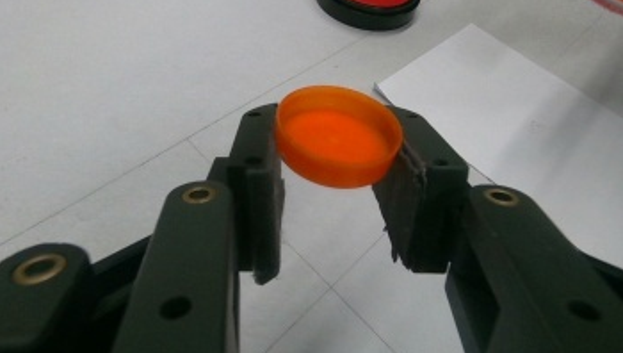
For point (575, 91) and point (118, 139), which is farther from the camera?

point (575, 91)

hey which is further back, point (387, 100) or point (401, 29)

point (401, 29)

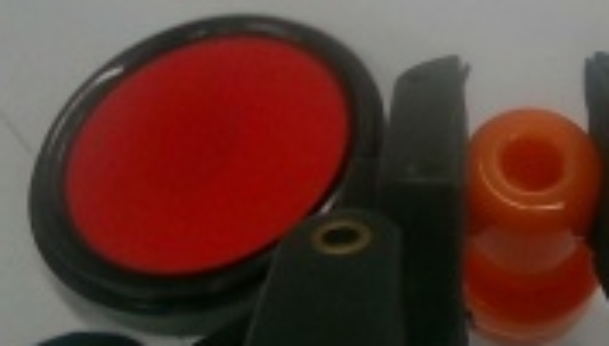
hey which is further back, point (42, 77) or point (162, 303)

point (42, 77)

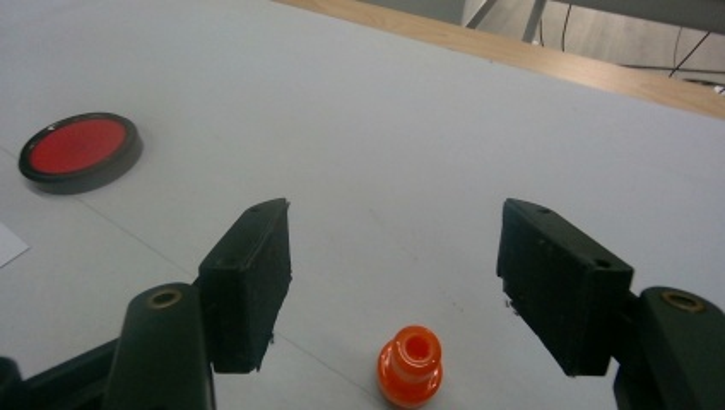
hey which is further back, point (76, 241) or point (589, 173)

point (589, 173)

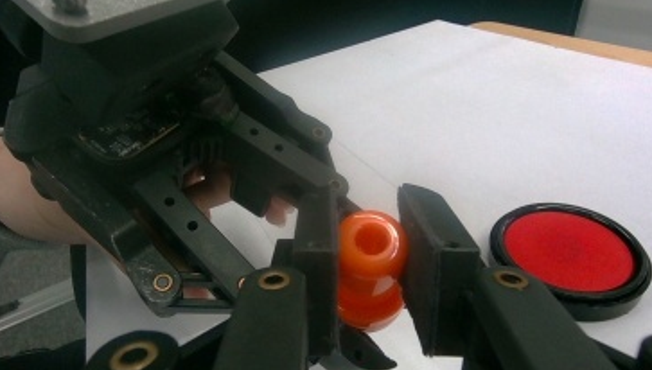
hey which is further back, point (52, 185) or point (651, 27)

point (651, 27)

